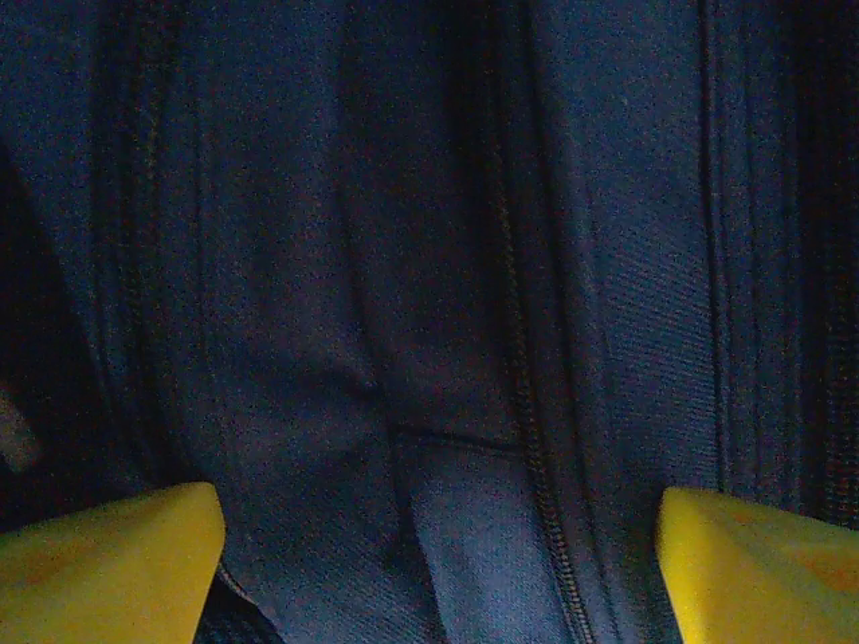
(1) how much sideways and how much vertical for the gripper to target the large dark navy fabric backpack at pixel (x=446, y=281)
Round it.
Solution: Right: 0cm / up: 4cm
(2) How much distance separates the camera from the large dark navy fabric backpack at pixel (x=446, y=281)? Round it.
Solution: 9cm
